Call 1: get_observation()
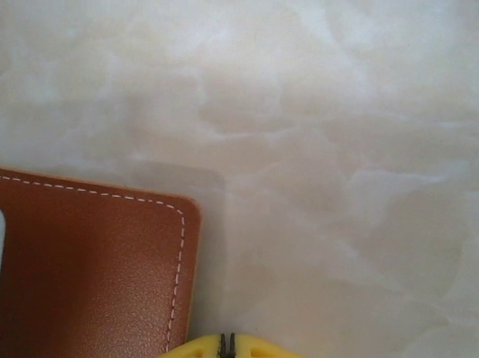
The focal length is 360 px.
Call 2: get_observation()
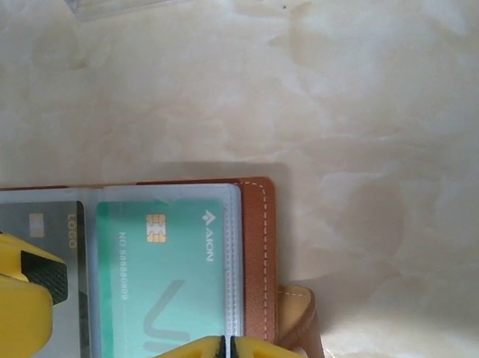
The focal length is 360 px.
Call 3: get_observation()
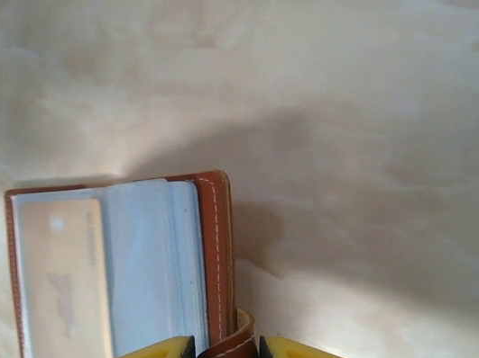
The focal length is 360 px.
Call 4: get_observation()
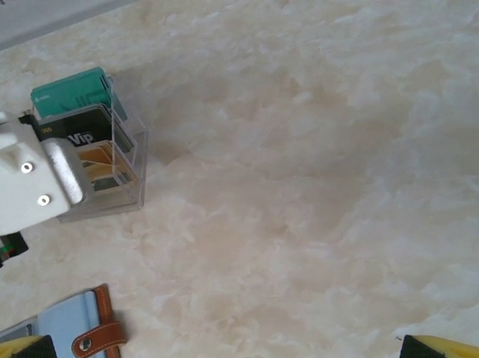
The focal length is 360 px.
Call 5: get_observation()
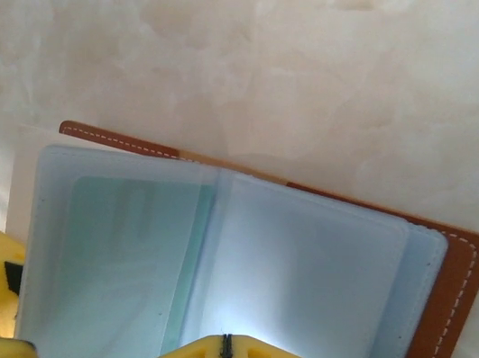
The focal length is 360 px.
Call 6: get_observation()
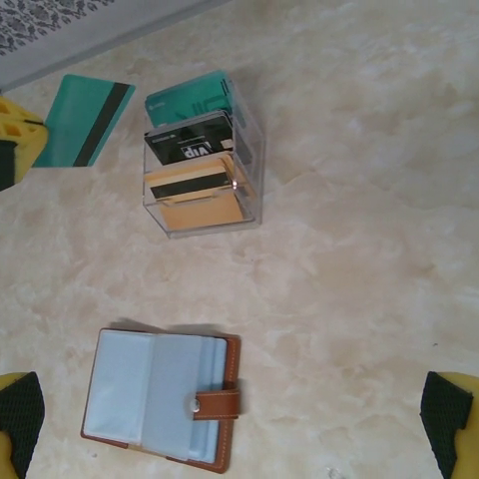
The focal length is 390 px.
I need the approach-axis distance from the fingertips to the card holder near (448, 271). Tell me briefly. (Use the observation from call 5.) I'd say 1.3 centimeters.
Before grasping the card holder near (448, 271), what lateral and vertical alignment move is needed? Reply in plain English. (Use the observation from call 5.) 6.1 centimeters to the right and 1.7 centimeters up to line up with the card holder near (448, 271).
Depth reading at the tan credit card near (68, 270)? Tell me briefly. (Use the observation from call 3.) Its depth is about 16.9 centimeters.
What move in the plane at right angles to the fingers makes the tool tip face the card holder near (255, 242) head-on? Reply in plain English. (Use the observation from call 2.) 1.0 centimeters to the right and 0.9 centimeters up, then it's aligned.
